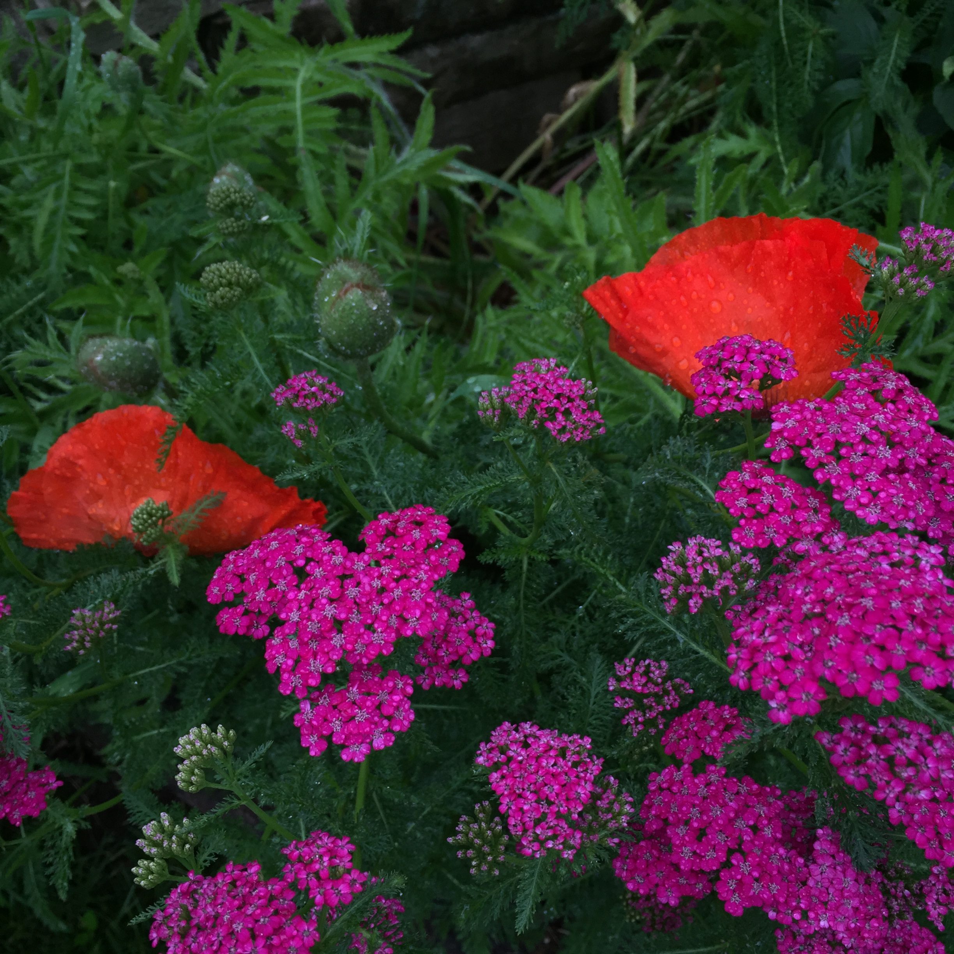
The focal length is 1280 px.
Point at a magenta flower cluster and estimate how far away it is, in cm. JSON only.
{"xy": [353, 623], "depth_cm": 30.2}
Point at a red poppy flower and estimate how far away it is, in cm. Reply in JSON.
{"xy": [133, 476], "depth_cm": 38.1}
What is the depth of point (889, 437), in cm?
30.8
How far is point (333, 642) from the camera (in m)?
0.302
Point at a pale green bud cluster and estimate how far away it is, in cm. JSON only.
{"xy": [232, 198], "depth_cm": 38.3}
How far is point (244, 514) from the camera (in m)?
0.373
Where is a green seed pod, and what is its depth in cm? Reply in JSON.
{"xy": [353, 310], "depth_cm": 35.1}
